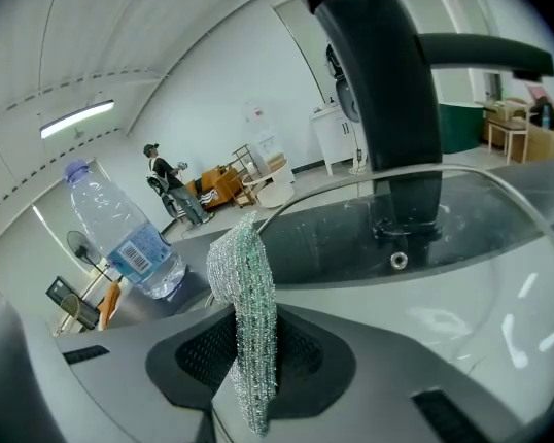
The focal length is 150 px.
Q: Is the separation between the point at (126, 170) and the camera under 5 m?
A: Yes
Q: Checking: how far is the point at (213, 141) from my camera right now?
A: 2.50 m, roughly.
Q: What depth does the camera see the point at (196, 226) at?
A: 2.68 m or so.
